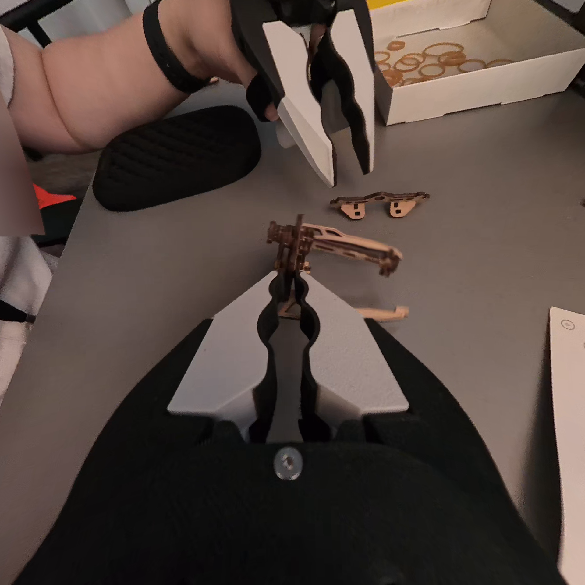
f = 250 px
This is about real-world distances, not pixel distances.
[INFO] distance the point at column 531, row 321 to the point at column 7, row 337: 38 centimetres
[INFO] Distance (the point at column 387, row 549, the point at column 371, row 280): 16 centimetres
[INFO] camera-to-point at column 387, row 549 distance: 4 centimetres
